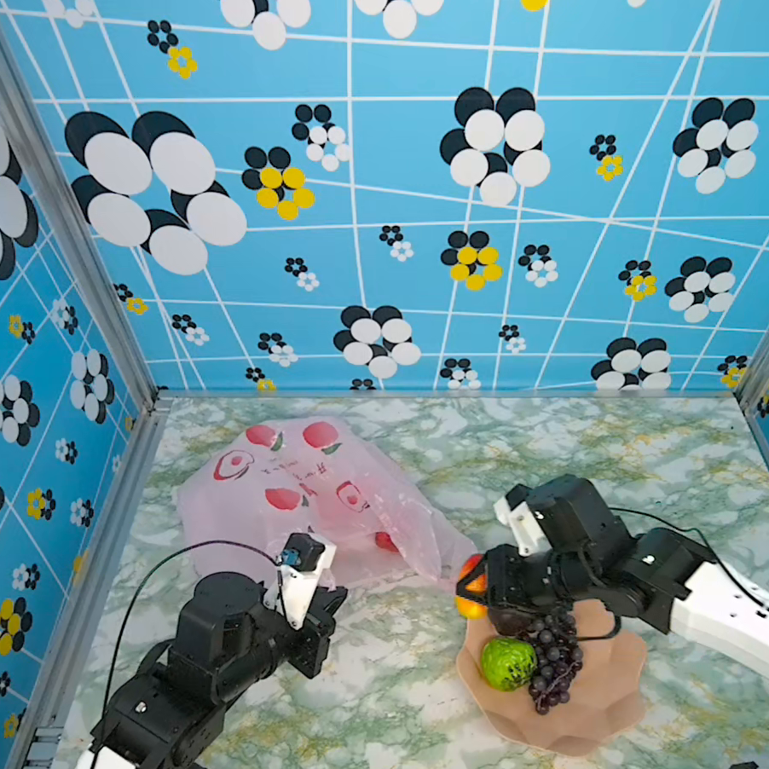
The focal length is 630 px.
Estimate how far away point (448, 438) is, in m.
1.164
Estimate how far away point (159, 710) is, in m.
0.524
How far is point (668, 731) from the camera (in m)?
0.834
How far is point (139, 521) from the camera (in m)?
1.051
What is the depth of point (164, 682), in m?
0.566
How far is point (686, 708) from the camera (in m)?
0.852
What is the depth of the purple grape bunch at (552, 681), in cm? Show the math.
Edge pixels: (540, 714), (565, 648)
True size ~ 9.3 cm
Size in pixels = sqrt((565 - 540)**2 + (714 - 648)**2) = 71 px
Distance = focal length * true size / size in pixels = 630 * 9.3 / 71 = 82.5 cm
